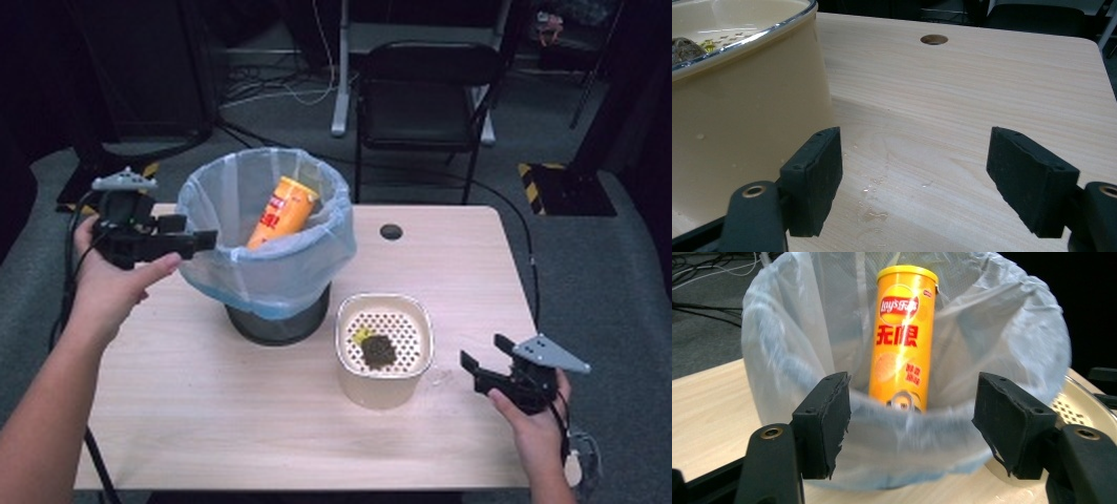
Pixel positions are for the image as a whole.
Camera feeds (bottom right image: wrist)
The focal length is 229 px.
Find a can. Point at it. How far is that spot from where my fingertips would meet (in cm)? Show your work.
Where the fingertips would meet: at (913, 393), depth: about 11.4 cm
Can: at (903, 336), depth: about 23.0 cm
Forward = object depth - fingertip depth = 23.0 - 11.4 = 11.6 cm
Right of the fingertips: about -0.1 cm
Down from the fingertips: about -4.9 cm
Total distance = sqrt(forward^2 + right^2 + down^2) = sqrt(11.6^2 + (-0.1)^2 + (-4.9)^2) = 12.6 cm
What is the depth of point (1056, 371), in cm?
16.0
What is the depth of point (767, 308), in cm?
15.0
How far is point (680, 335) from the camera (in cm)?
125.4
